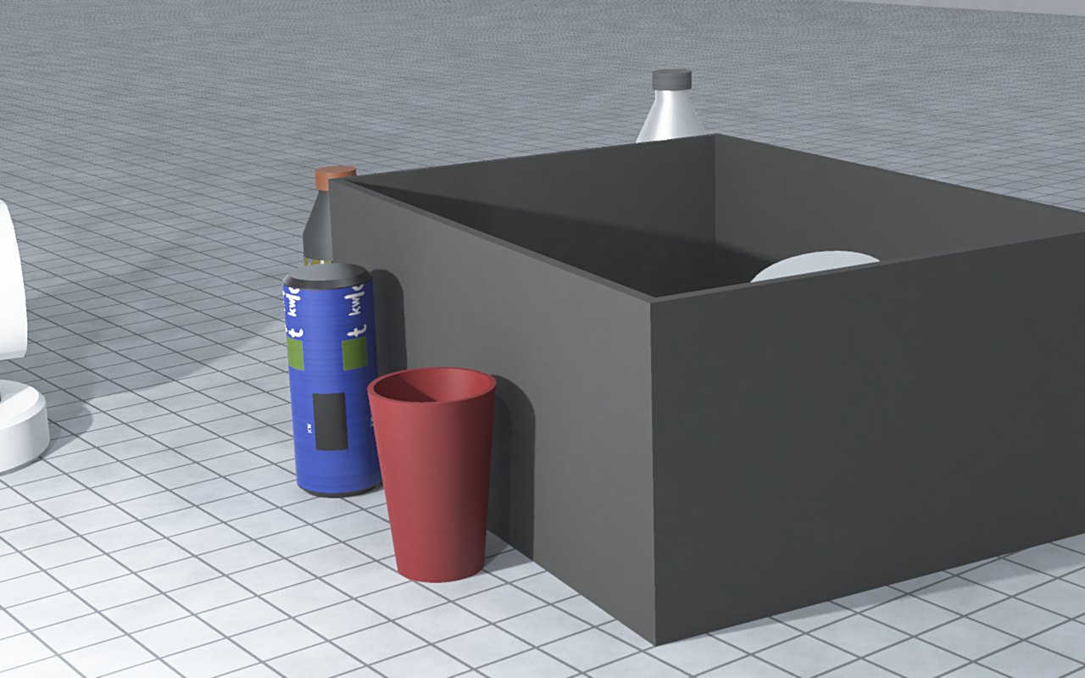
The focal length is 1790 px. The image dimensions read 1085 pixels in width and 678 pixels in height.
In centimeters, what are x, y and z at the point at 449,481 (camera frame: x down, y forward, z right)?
(7.4, 92.3, -4.8)

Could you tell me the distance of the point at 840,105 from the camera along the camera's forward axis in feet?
8.548

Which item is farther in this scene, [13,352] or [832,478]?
[13,352]

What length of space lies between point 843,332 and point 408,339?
12.08 inches

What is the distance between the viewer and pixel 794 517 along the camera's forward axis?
88.2 cm

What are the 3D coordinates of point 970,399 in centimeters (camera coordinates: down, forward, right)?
(3.1, 92.0, 22.0)

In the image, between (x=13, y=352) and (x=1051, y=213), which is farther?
(x=13, y=352)

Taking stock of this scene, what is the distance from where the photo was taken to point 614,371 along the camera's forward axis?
85.3cm

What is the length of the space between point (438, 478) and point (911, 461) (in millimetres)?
241

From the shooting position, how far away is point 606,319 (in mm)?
853

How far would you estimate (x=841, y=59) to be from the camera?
3.153 metres

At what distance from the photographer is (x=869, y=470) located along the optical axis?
0.898 metres

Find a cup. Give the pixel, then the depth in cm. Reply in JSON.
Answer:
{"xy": [436, 468], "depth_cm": 91.9}

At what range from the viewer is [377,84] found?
302.1 centimetres

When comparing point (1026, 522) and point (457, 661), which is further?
point (1026, 522)

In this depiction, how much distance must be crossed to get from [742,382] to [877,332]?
3.19 inches

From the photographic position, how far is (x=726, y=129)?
7.944ft

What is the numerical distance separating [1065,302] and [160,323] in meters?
0.814
